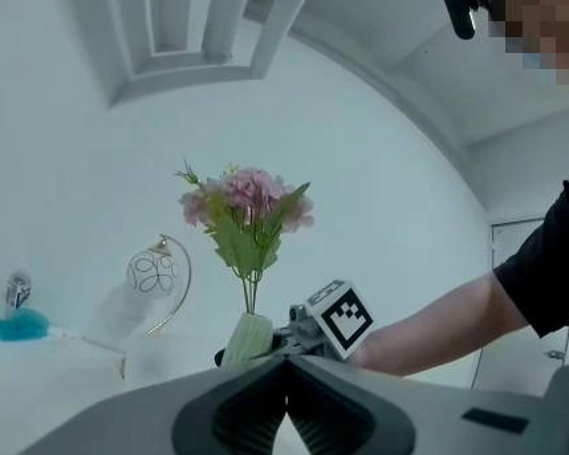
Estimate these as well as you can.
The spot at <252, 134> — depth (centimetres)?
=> 79 centimetres
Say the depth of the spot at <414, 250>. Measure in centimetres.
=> 105 centimetres
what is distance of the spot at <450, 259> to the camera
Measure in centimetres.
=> 122 centimetres
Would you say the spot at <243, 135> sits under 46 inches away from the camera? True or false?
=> true
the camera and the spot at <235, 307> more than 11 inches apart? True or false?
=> true
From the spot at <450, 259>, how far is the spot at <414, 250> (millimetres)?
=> 498 millimetres
